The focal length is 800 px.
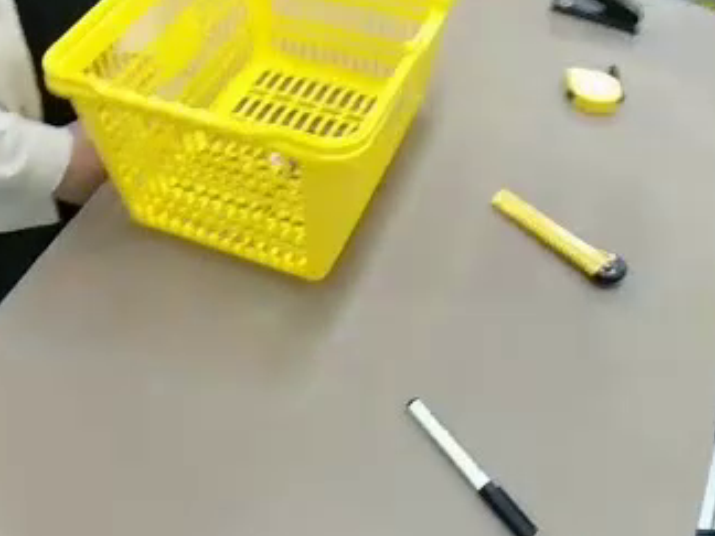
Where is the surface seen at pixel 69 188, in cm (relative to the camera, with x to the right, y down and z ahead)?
(-28.4, -8.2, 75.5)

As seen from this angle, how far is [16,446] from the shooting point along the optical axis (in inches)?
22.00

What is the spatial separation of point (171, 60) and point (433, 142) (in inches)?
10.80

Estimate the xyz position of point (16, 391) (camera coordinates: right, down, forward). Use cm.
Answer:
(-27.0, 9.6, 58.8)

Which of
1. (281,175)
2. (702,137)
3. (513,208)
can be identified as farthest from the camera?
(702,137)

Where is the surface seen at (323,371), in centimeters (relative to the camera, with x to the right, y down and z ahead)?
(-2.7, 8.1, 62.4)

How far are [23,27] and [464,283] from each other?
1.584 feet

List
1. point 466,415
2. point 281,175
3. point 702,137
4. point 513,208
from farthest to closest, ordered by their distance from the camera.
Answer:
point 702,137, point 513,208, point 466,415, point 281,175

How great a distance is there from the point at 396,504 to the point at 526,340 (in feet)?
0.611

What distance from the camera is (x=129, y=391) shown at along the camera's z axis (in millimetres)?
599

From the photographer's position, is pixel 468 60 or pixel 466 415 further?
pixel 468 60

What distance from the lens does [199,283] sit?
26.40 inches

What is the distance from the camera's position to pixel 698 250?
29.15 inches

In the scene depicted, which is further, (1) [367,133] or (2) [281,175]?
(2) [281,175]

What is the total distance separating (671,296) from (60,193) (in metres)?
0.594

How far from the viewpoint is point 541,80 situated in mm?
893

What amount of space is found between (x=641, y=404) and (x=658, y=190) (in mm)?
267

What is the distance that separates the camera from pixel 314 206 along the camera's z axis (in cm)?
57.0

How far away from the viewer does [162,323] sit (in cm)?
64.1

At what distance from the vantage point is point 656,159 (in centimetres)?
82.1

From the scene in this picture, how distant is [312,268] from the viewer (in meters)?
0.649

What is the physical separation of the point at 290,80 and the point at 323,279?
27.6 cm

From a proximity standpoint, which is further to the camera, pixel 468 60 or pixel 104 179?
pixel 468 60
